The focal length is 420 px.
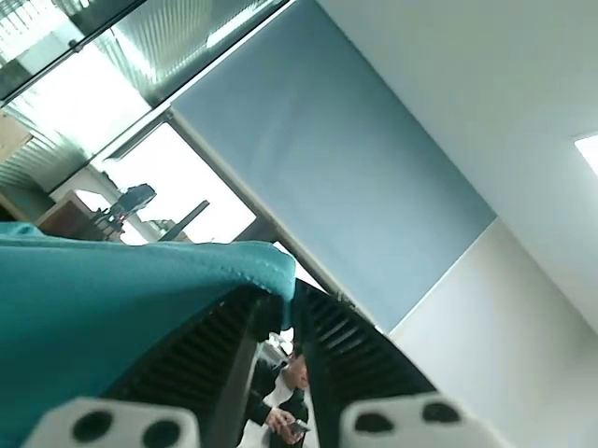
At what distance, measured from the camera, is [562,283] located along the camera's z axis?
2572mm

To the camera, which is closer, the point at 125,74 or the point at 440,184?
the point at 125,74

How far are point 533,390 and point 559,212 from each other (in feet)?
4.05

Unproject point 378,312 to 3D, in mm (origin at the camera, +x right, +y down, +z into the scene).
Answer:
(407, 505, 2422)

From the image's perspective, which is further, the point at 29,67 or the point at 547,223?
the point at 547,223

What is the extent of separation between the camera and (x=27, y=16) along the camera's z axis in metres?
1.22

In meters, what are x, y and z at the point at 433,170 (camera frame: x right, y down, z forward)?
(0.734, -0.318, 2.474)

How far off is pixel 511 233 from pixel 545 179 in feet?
2.17

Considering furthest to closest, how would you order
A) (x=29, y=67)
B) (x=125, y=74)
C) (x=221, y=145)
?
(x=221, y=145), (x=125, y=74), (x=29, y=67)

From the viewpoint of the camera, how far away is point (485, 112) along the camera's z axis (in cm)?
199.8

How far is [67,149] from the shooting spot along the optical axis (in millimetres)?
1916

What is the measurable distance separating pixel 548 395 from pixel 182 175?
8.600ft

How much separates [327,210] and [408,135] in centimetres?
65.1

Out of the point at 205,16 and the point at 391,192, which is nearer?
the point at 205,16

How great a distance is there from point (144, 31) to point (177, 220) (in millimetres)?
1018

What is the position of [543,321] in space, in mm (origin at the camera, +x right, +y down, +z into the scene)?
(1486, 614, 2672)

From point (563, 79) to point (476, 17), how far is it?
0.41m

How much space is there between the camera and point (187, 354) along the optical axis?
0.320ft

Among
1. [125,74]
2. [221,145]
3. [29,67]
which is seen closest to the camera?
[29,67]

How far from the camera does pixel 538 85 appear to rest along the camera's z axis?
168.4 cm

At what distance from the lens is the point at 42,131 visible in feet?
5.46

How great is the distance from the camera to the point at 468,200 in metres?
2.52

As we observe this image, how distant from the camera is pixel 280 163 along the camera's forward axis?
228.7 centimetres
